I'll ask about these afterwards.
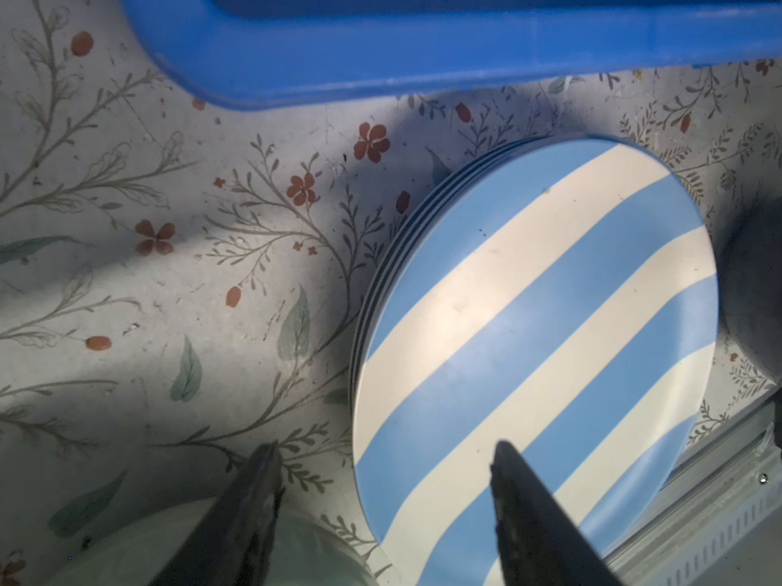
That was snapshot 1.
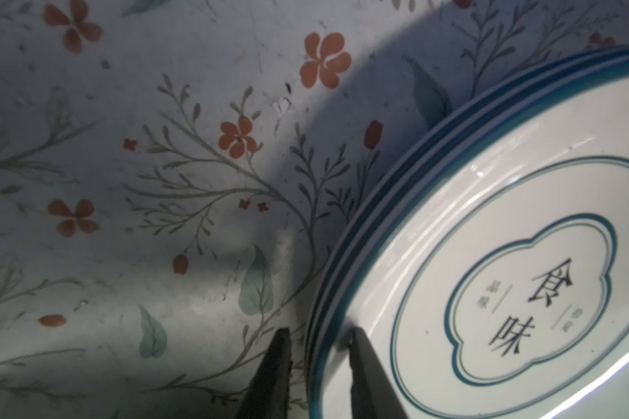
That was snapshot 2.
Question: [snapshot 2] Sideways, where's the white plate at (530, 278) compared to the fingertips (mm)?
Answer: Estimate: 89 millimeters to the right.

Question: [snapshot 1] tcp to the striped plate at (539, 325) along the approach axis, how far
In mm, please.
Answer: 83 millimeters.

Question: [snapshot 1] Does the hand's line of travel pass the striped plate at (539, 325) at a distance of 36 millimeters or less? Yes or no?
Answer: No.

